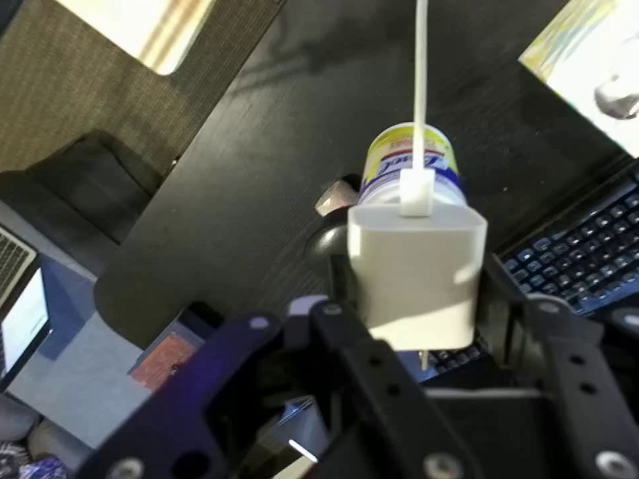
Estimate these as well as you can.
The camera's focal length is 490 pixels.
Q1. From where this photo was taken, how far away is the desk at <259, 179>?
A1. 25.6 inches.

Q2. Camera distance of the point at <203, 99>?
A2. 53.5 inches.

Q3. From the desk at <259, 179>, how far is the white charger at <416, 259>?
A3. 20.3 inches.

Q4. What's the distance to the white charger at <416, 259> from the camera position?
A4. 6.0 inches.

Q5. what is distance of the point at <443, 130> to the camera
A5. 22.9 inches.

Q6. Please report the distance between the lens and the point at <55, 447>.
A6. 58.6 inches.

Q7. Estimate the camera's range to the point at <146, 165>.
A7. 58.3 inches.

